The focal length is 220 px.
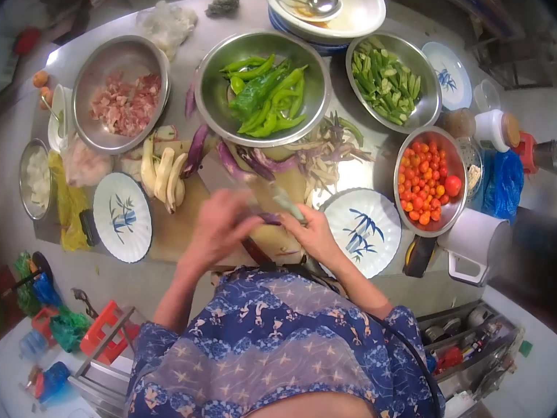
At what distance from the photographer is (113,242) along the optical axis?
1.619 feet

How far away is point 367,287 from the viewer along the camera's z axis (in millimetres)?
371

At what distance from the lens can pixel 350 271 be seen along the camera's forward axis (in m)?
0.38

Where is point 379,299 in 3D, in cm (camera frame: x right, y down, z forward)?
(19.1, 17.0, 36.7)

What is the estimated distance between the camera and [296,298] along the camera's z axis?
11.35 inches

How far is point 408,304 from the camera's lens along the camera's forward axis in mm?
1493

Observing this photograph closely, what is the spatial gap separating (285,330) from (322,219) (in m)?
0.20

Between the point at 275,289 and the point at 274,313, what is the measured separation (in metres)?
0.04

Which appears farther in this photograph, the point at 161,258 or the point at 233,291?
the point at 161,258

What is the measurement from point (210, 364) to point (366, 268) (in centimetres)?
47.7

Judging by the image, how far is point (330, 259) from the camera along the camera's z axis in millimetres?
371

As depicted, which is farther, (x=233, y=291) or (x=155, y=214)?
(x=155, y=214)

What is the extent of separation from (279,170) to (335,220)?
0.594 ft

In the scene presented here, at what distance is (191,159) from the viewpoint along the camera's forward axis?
0.45m

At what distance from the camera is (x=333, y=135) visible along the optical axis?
1.624 ft

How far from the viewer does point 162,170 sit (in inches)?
16.87

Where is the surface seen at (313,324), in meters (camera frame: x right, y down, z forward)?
(0.041, 0.134, 0.234)

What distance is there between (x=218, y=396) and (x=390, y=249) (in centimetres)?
53.3

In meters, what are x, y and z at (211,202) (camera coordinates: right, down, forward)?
(-0.112, -0.011, 0.364)

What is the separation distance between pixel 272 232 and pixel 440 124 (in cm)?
52.6
